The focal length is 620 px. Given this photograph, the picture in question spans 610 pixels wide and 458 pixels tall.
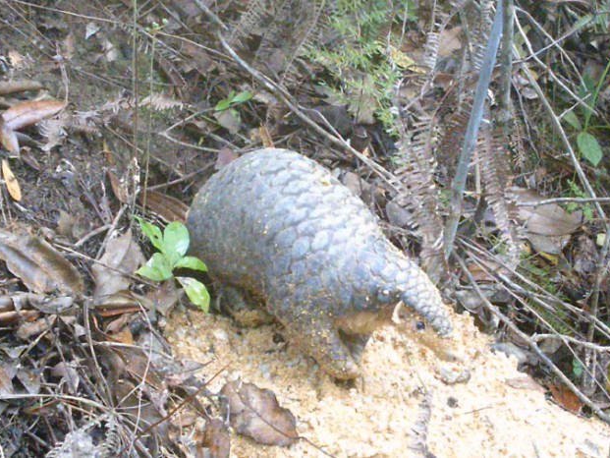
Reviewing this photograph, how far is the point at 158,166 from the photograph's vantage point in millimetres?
2879

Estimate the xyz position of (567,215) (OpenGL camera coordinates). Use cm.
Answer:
(144, 7, -341)

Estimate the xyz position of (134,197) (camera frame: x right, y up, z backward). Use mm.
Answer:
(-658, 123, -2385)

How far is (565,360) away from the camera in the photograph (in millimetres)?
3009

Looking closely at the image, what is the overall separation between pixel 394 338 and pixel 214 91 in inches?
63.0

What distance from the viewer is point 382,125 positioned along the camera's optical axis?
133 inches

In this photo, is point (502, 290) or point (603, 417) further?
point (502, 290)

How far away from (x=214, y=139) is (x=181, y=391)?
140 cm

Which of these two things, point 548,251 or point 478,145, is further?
point 548,251

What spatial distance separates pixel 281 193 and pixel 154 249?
0.66 metres

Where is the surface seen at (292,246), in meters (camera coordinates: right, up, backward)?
(-0.04, -0.06, -2.14)

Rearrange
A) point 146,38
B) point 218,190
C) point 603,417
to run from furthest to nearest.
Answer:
point 146,38 > point 218,190 > point 603,417

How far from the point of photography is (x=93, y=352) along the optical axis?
1.91m

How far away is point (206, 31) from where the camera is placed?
3.16 meters

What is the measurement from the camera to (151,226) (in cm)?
232

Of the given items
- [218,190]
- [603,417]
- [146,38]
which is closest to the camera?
[603,417]

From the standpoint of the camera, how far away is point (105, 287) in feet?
7.22

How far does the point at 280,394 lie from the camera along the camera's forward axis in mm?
2165

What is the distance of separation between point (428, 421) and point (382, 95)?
1.44 metres

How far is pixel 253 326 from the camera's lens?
243 cm

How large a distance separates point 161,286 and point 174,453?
699mm

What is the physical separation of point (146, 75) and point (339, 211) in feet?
4.52

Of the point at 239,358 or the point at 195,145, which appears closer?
the point at 239,358
